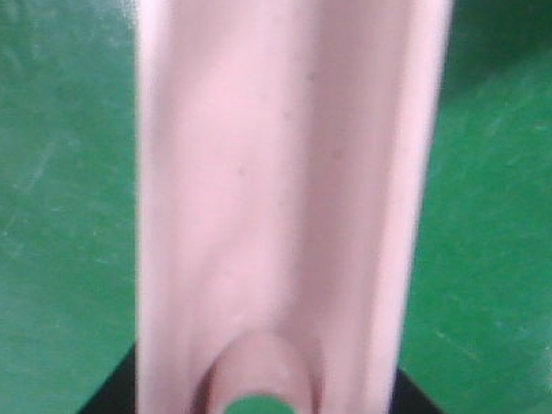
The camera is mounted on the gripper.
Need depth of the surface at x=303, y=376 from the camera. 98 millimeters or so.
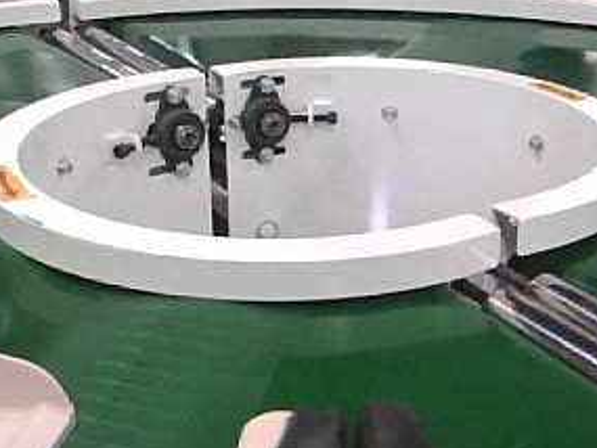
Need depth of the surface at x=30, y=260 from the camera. 811 millimeters or so.
